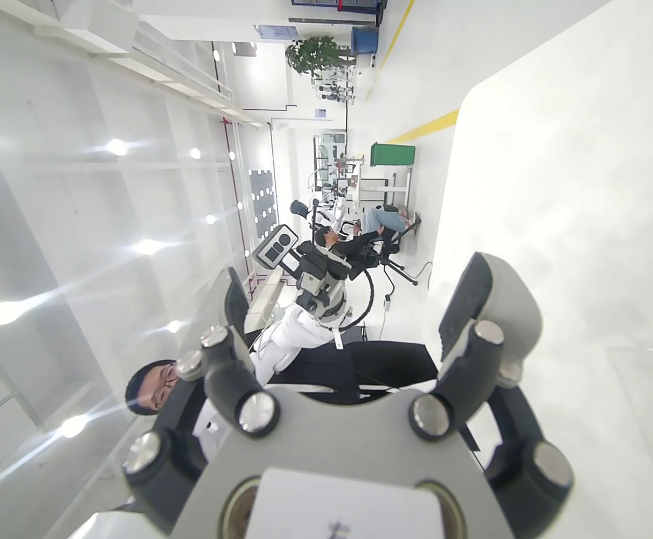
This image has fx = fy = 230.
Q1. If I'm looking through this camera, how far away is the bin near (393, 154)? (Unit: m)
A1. 2.45 m

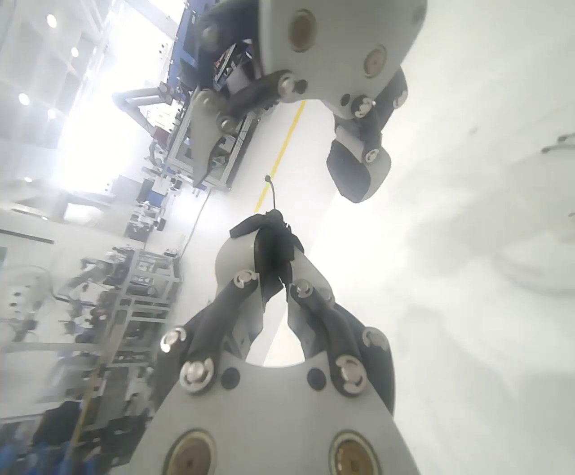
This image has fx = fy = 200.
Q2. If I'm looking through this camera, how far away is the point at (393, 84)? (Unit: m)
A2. 0.11 m

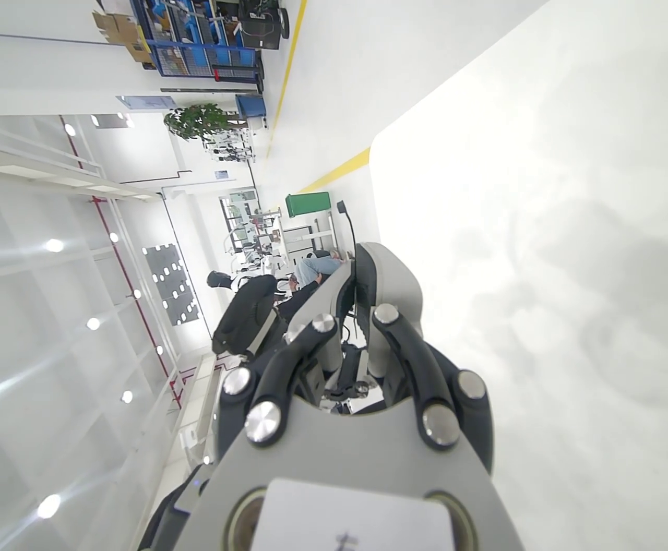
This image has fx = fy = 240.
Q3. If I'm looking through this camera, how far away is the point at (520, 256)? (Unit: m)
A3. 0.24 m

